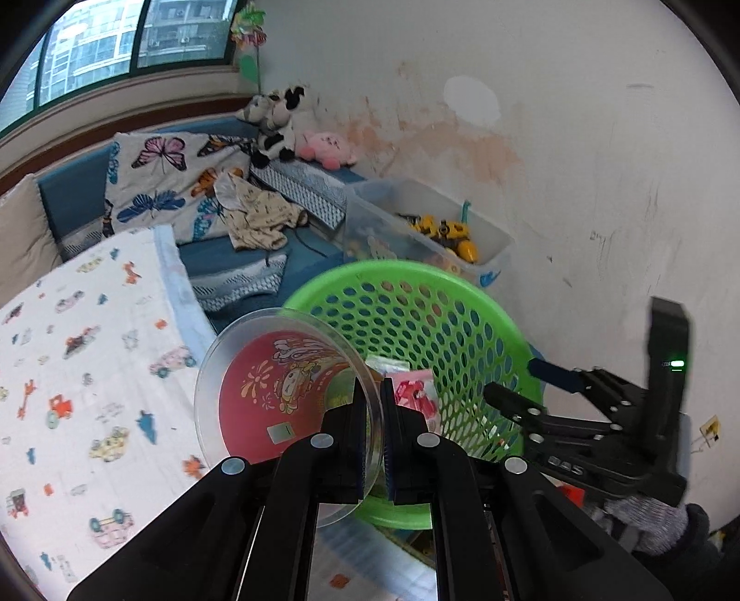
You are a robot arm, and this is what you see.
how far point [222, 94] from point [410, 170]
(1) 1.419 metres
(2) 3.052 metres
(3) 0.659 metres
1
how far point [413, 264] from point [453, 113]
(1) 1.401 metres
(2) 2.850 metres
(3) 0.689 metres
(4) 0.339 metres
3
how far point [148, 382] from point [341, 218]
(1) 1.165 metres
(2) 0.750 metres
2
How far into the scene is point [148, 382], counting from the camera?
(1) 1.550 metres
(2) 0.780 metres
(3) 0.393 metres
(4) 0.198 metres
4
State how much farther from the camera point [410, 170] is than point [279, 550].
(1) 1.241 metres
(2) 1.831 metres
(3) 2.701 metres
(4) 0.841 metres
4
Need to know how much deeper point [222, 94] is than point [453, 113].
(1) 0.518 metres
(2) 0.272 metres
1
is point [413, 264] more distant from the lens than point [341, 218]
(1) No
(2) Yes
1
